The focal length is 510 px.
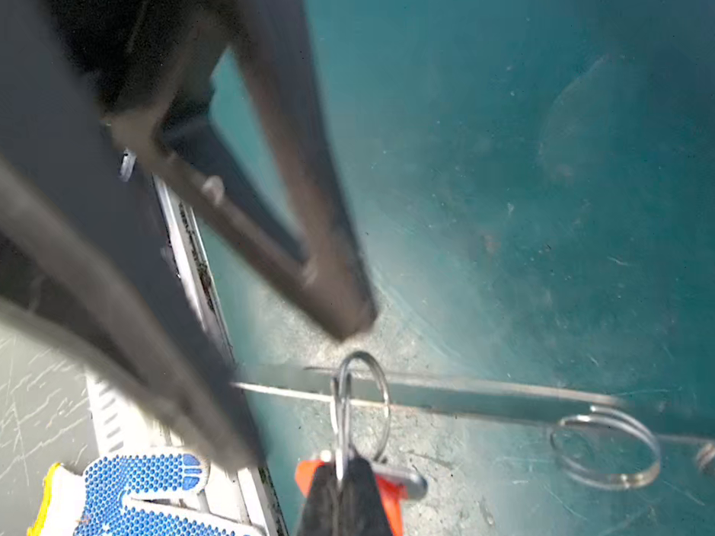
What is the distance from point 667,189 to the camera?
0.29m

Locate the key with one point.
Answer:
(395, 500)

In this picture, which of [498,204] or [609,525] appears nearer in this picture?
[609,525]

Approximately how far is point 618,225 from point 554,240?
0.113 feet

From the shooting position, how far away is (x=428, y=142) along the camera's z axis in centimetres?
34.8

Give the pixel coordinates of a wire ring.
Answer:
(359,405)

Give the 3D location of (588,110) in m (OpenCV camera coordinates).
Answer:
(0.140, -0.093, 0.309)

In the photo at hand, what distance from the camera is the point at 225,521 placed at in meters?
0.37

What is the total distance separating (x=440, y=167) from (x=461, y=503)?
18.9 centimetres

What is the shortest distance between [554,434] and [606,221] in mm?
114

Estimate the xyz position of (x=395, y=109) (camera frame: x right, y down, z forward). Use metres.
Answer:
(0.027, -0.110, 0.362)

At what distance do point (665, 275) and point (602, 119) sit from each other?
0.297 feet

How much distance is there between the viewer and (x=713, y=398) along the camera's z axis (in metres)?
0.27

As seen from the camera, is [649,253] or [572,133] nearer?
[649,253]

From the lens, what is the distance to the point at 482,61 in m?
0.34

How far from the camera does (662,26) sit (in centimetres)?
29.7

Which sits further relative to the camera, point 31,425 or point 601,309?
point 31,425

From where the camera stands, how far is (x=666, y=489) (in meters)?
0.28

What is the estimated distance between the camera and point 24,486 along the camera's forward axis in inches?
17.97
